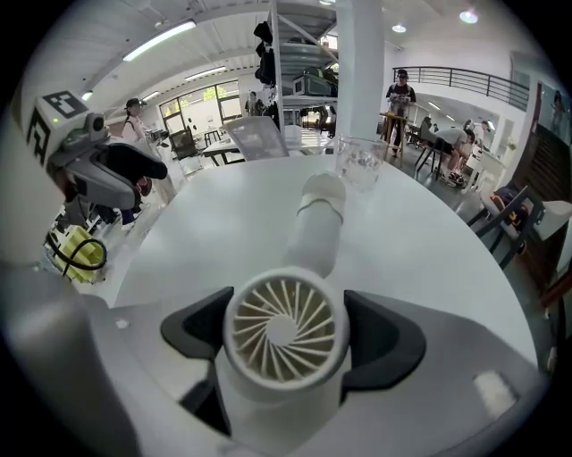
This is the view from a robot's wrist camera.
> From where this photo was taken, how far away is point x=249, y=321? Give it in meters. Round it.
0.08 meters or so.
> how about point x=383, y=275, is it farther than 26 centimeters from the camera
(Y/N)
N
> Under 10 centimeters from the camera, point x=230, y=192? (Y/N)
N
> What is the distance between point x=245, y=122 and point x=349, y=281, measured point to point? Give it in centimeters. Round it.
The distance is about 80 centimeters.
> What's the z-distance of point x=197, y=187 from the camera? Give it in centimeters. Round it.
Its depth is about 28 centimeters.
